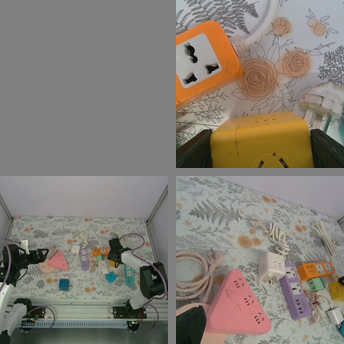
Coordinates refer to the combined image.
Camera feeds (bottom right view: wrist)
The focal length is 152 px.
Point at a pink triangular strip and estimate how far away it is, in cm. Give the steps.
Location: (238, 305)
Edge pixels: (238, 333), (240, 270)
Span in pixels = √((240 - 238)² + (333 - 270)²) = 63 px
Actual span ≈ 12.9 cm
Distance from the camera = focal length × actual span / span in pixels = 152 × 12.9 / 63 = 31.1 cm
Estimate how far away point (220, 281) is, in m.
0.35
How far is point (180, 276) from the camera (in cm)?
31.2
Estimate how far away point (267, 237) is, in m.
0.51
